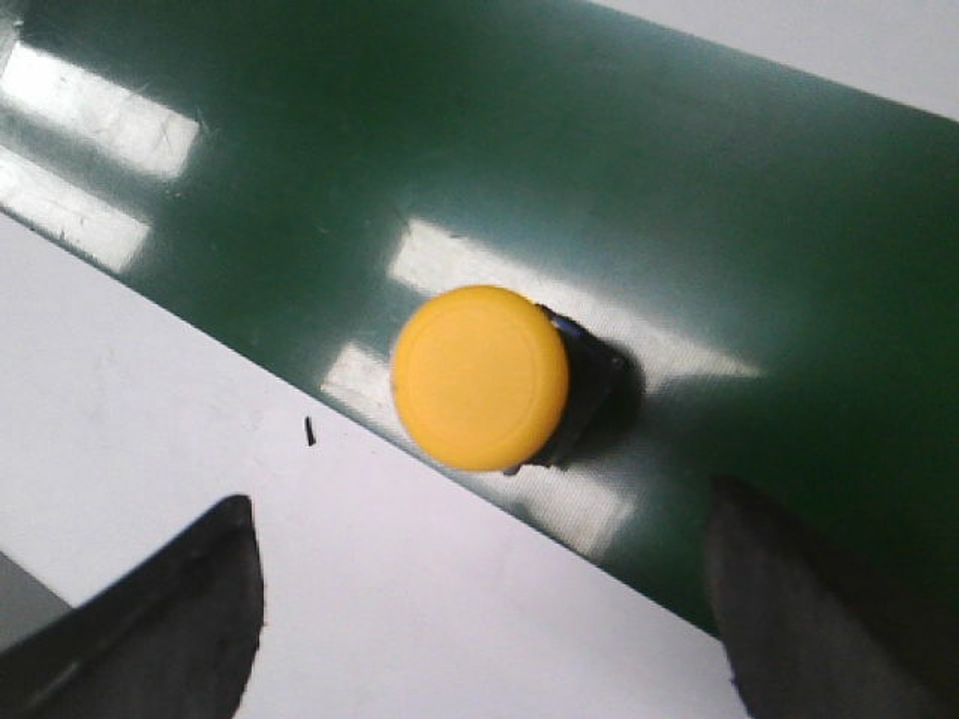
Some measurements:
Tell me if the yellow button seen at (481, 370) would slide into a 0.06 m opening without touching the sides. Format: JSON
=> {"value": true}
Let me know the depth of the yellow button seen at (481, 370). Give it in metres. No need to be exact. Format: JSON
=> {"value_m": 0.15}
